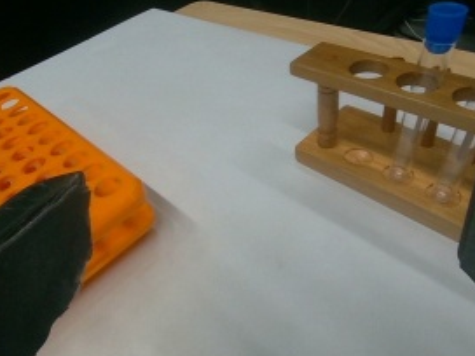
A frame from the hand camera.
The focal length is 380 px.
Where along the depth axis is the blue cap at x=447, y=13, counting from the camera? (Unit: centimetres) About 17.6 centimetres from the camera.
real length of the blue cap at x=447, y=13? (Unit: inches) Somewhere around 0.9 inches.
